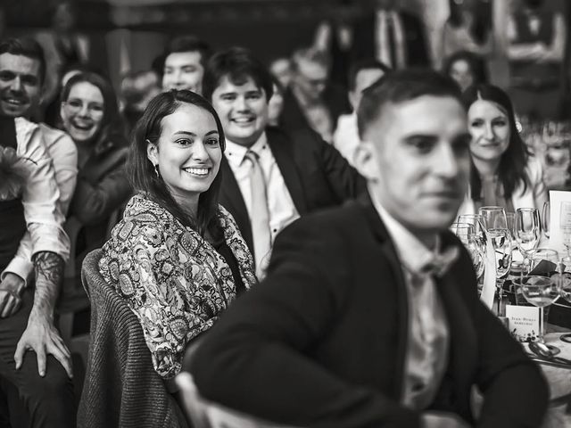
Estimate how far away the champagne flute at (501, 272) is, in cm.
223.0
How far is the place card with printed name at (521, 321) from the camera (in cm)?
190.9
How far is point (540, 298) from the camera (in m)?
2.139
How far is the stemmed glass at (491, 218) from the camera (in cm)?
241.8
